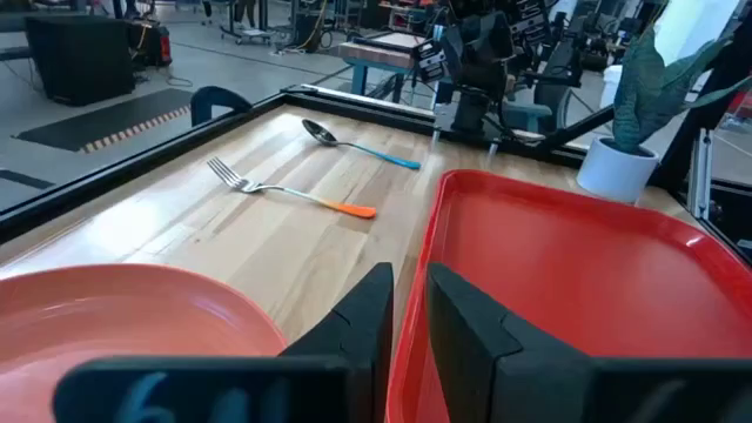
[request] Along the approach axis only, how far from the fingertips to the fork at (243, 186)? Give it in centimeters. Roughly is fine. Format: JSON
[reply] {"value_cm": 34}
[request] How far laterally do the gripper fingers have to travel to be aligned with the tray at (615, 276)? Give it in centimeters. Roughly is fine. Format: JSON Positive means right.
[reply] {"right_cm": 24}
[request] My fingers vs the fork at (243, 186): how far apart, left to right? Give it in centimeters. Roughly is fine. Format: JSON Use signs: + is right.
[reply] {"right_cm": -17}
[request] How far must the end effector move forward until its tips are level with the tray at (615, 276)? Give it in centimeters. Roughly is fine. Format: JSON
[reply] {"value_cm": 26}
